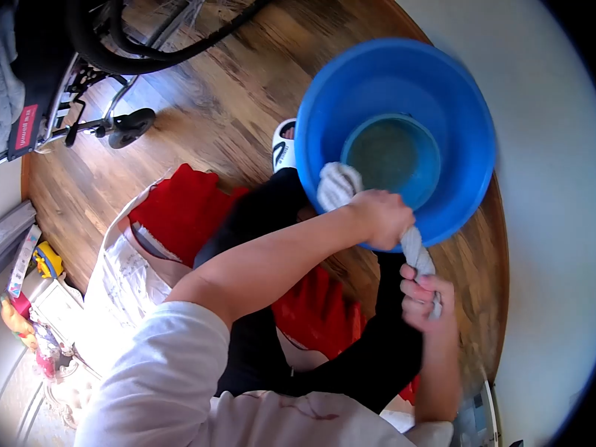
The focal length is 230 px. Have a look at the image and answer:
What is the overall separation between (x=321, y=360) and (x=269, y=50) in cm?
90.7

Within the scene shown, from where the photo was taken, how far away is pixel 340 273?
0.906 m

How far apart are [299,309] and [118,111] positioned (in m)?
1.003

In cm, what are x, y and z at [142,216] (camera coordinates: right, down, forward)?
(-30.0, -1.5, 36.7)

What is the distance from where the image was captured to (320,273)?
0.837 metres

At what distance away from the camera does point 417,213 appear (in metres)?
0.700

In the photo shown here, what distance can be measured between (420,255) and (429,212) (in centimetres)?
48.8

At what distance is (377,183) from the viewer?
65.0 cm

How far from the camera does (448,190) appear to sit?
637 mm

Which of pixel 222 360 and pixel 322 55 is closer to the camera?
pixel 222 360

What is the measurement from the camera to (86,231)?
0.940 metres

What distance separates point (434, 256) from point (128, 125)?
4.121 ft

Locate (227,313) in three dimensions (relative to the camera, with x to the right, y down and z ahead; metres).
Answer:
(-0.071, 0.094, 0.215)

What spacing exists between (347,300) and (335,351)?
25.3 cm

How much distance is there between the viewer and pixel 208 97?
0.602 metres

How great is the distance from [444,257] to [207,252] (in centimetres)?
99.4

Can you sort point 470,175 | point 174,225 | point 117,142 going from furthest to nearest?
1. point 470,175
2. point 117,142
3. point 174,225

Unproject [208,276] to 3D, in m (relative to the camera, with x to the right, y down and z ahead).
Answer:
(-0.095, 0.056, 0.224)

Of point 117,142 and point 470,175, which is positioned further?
point 470,175

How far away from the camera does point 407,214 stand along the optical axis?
0.305m

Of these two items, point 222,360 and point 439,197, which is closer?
point 222,360

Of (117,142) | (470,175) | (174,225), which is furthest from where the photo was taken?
(470,175)

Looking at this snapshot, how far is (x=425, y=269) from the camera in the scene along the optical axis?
11.10 inches
